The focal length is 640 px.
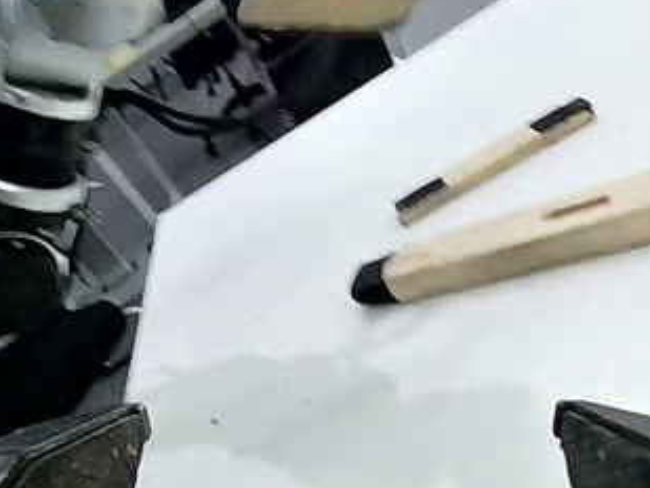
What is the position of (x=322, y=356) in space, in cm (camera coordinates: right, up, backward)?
(-0.2, -6.5, -36.9)

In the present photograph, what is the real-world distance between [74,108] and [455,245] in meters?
0.211

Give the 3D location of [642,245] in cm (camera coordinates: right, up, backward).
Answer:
(15.0, 0.0, -30.3)

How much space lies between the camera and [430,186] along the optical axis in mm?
441

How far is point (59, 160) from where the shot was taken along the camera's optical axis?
37.5 centimetres

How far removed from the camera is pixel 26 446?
0.230 ft

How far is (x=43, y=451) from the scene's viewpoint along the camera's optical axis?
0.230 feet

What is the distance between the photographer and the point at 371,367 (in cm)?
33.6

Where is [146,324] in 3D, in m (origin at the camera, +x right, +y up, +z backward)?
(-0.155, -0.071, -0.558)

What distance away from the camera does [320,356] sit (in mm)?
371

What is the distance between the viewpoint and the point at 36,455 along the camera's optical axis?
0.069m

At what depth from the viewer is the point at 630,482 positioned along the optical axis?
0.236ft

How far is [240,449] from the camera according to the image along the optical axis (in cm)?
34.2
